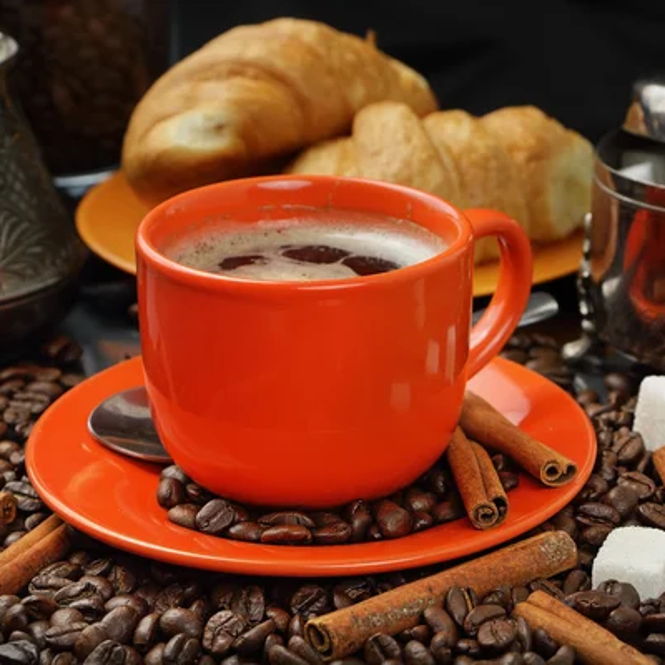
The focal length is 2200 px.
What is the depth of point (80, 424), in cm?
60.2
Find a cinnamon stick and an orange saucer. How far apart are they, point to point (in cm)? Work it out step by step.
Cinnamon stick: at (434, 592), depth ≈ 54.2 cm
Orange saucer: at (152, 534), depth ≈ 54.6 cm
Difference in the image plane ≈ 7.1 cm
Depth difference = 54.6 - 54.2 = 0.4 cm
Straight-line distance = sqrt(difference in the image plane^2 + depth difference^2) = sqrt(7.1^2 + 0.4^2) = 7.1 cm
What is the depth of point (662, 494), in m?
0.605
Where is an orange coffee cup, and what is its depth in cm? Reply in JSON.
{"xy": [316, 346], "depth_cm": 53.6}
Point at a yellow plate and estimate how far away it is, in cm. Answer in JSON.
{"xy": [125, 216], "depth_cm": 78.2}
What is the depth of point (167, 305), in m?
0.544
